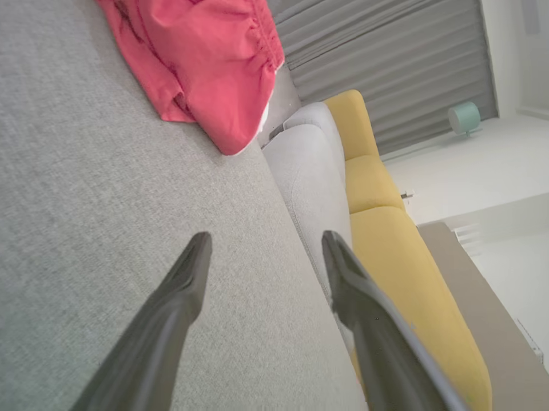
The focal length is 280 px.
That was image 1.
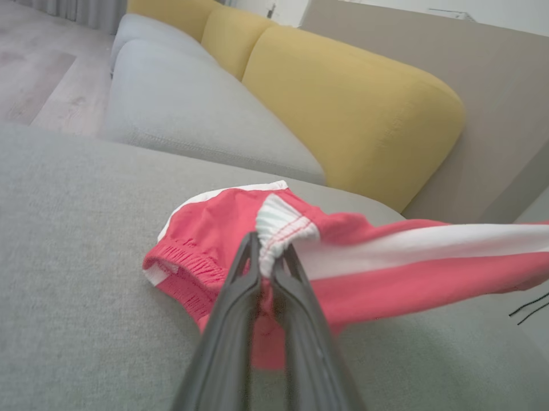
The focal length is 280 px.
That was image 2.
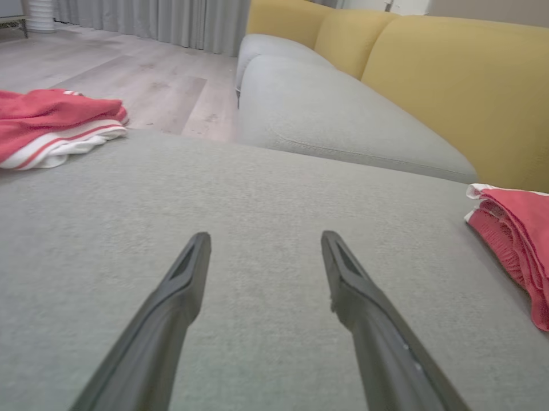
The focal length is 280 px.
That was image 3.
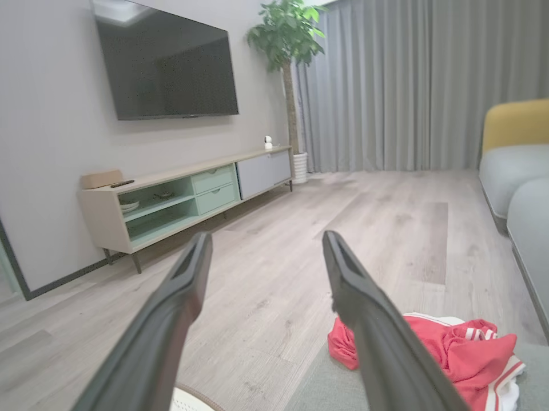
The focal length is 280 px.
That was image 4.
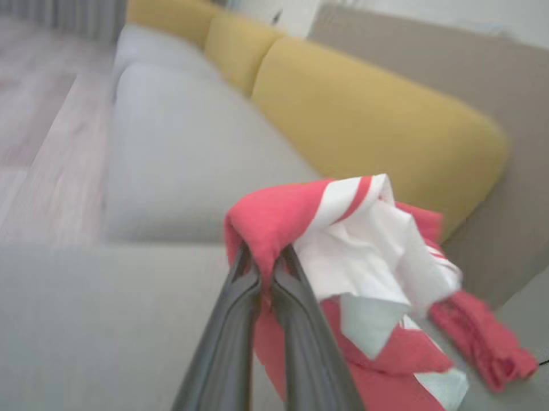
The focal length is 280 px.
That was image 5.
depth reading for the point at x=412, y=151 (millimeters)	677
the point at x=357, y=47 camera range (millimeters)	1304
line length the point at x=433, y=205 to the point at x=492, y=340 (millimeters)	379
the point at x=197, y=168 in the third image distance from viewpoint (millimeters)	303
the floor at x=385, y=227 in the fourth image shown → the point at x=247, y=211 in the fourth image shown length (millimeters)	1247
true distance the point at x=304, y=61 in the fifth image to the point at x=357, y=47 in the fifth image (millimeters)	349
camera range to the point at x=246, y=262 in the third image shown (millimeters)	203
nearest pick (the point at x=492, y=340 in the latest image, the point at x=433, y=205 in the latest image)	point at x=492, y=340 in the latest image
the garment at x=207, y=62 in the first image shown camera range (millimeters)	199
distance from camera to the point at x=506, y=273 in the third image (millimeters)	262
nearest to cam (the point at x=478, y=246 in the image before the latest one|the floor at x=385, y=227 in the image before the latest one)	point at x=478, y=246 in the image before the latest one
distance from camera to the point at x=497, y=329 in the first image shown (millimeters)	1074
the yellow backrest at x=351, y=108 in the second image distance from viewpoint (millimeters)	853
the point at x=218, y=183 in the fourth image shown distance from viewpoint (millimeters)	2116
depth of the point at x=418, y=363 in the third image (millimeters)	58
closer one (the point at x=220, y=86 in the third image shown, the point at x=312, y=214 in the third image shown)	point at x=312, y=214 in the third image shown
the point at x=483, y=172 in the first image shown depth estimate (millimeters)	2254
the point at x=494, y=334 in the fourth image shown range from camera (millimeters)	390
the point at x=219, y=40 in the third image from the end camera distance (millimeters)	3236
